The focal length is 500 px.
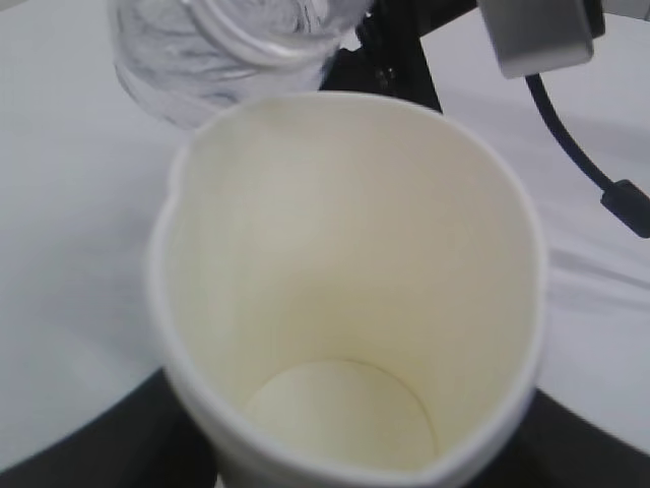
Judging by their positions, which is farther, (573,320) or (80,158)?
(80,158)

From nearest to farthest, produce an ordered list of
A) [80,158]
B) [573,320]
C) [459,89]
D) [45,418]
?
[45,418] → [573,320] → [80,158] → [459,89]

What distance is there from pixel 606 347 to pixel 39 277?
24.2 centimetres

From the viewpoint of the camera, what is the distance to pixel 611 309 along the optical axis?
22.6 centimetres

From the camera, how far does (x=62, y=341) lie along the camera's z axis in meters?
0.193

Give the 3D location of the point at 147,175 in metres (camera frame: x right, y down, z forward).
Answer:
(-0.098, -0.029, 0.278)

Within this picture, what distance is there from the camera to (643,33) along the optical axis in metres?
0.509

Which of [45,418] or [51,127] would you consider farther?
[51,127]

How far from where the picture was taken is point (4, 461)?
15.8 centimetres

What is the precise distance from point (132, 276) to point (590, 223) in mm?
234

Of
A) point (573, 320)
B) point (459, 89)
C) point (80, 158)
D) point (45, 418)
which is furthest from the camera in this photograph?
point (459, 89)

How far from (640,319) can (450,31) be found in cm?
34.6

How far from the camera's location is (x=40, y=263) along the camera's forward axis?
0.730 feet

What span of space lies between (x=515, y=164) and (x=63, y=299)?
0.843 feet

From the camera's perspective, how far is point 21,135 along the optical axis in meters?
0.300

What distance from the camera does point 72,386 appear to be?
17.9 centimetres

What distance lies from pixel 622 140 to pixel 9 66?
1.428ft

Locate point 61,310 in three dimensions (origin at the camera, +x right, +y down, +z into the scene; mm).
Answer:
(-107, 34, 204)

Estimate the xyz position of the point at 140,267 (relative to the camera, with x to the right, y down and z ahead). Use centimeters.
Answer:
(-8.2, 1.8, 22.4)

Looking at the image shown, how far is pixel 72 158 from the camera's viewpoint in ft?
0.935

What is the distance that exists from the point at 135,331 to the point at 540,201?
22.2cm

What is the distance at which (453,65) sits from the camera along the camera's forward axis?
0.423m

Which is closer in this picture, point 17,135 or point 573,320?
point 573,320
